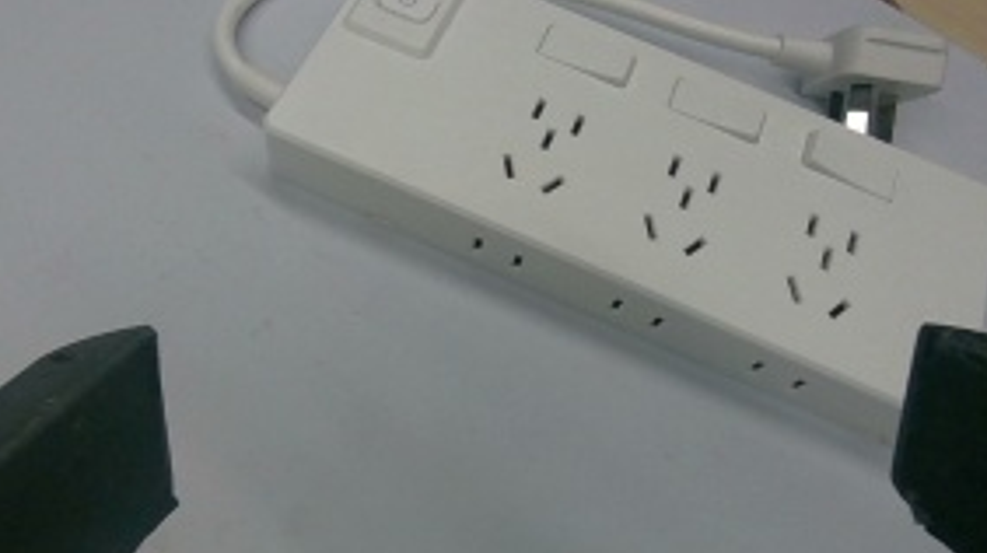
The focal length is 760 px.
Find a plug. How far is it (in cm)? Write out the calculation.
Location: (883, 68)
Opposite edges: (827, 40), (916, 97)
Size in the image = √((916 - 827)² + (97 - 40)²) = 106 px
Actual size ≈ 3.7 cm
Distance from the camera = focal length × actual size / size in the image = 760 × 3.7 / 106 = 26.5 cm
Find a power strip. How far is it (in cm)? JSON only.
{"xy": [586, 162], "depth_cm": 22.3}
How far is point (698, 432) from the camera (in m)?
0.219
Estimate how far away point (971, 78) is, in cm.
28.8
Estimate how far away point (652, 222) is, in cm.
21.8
